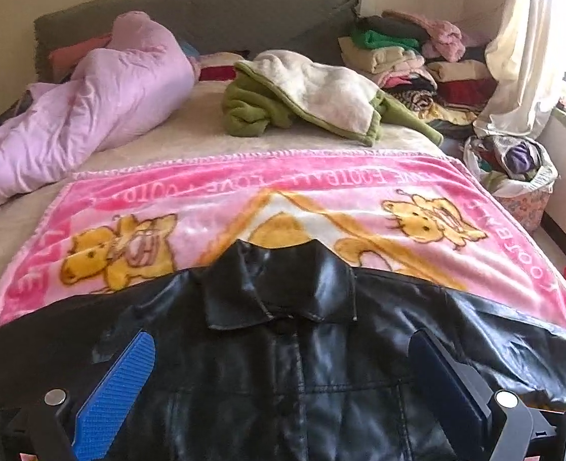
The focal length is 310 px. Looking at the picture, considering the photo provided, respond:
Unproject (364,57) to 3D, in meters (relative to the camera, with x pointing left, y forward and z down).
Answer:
(-0.452, 1.515, -0.968)

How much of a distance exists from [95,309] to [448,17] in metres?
2.827

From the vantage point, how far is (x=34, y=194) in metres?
0.627

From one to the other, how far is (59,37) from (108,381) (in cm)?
229.5

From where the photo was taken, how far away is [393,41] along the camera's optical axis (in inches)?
55.61

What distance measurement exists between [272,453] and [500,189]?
1.546 meters

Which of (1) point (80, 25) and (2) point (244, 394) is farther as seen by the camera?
(1) point (80, 25)

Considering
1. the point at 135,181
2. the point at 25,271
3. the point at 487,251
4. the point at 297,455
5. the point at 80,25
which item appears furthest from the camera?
the point at 80,25

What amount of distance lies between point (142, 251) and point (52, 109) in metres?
0.644

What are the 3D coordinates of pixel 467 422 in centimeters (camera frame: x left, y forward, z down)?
(-5.1, 6.2, 5.1)

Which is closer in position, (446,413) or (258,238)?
(446,413)

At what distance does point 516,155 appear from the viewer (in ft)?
4.092

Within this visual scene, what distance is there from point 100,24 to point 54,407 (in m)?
2.185

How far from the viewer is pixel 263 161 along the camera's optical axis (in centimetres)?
72.3

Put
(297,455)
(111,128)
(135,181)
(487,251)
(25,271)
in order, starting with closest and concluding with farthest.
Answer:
1. (297,455)
2. (25,271)
3. (487,251)
4. (135,181)
5. (111,128)

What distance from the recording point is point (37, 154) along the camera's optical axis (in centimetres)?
60.2

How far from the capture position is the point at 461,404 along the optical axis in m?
0.067

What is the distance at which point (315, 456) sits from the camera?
245 millimetres

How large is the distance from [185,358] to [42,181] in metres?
0.670

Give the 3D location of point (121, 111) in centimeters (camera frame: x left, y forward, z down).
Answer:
(45.7, 76.2, -34.4)

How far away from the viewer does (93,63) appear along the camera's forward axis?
75.2 centimetres

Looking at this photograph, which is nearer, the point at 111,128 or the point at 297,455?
the point at 297,455

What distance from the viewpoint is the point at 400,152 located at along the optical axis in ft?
2.722
